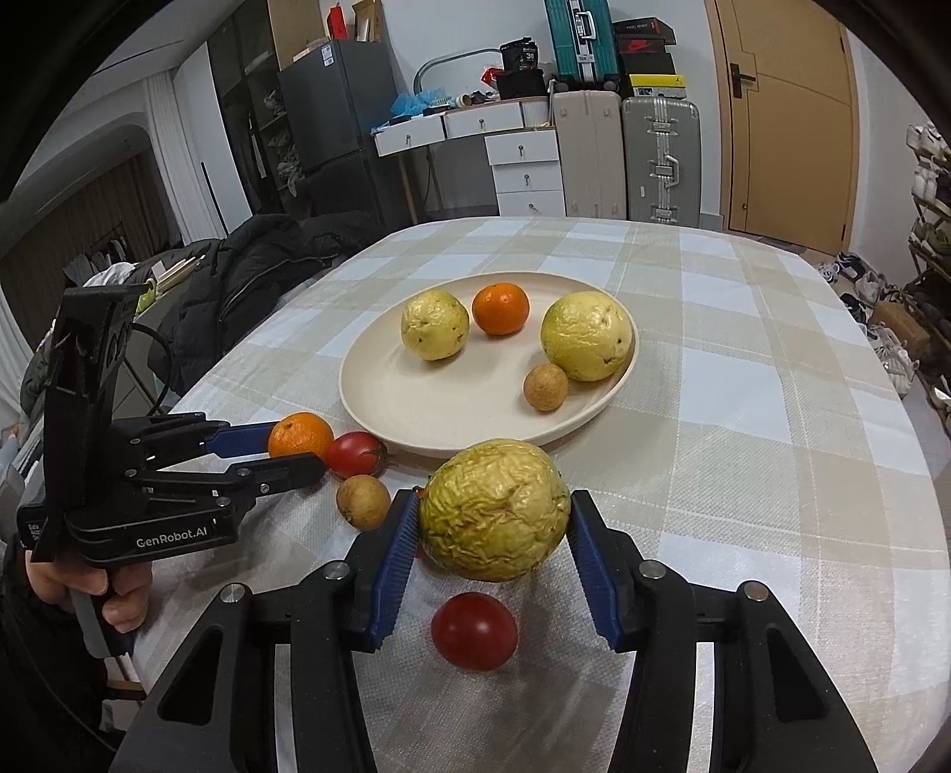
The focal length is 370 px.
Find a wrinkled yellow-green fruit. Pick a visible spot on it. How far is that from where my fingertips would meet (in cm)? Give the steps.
Where the fingertips would meet: at (495, 512), depth ~ 12.9 cm
Wrinkled yellow-green fruit: at (493, 511), depth ~ 10.1 cm
Forward = object depth - fingertip depth = 10.1 - 12.9 = -2.8 cm
Right of the fingertips ~ -0.1 cm
Down from the fingertips ~ -0.8 cm
Straight-line distance = sqrt(forward**2 + right**2 + down**2) = sqrt((-2.8)**2 + (-0.1)**2 + (-0.8)**2) = 2.9 cm
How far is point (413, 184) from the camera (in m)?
2.369
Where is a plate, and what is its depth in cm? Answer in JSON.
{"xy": [431, 409], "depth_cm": 23.0}
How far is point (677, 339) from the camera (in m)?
0.254
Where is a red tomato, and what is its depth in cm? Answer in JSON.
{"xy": [474, 629], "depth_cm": 10.9}
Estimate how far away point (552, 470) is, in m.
0.113
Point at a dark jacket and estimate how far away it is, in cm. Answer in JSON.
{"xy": [236, 285], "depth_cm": 59.7}
